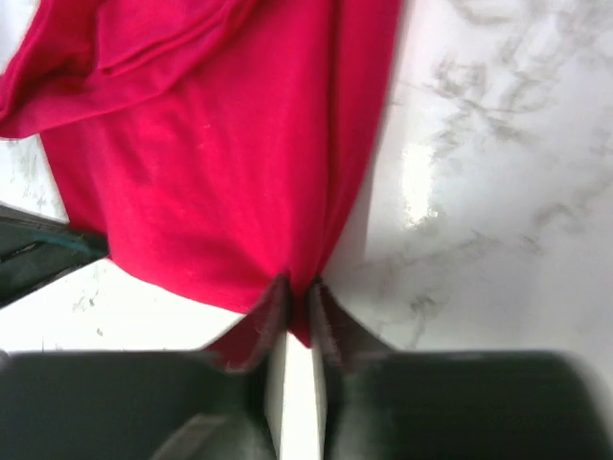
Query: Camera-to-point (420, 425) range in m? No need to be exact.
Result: 0.03 m
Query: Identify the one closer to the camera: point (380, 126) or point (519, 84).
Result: point (519, 84)
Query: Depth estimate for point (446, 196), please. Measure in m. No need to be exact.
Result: 0.12 m
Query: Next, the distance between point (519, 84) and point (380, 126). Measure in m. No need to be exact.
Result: 0.04 m
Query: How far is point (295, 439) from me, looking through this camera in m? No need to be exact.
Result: 0.18 m
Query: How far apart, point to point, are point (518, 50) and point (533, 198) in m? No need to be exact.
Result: 0.04 m
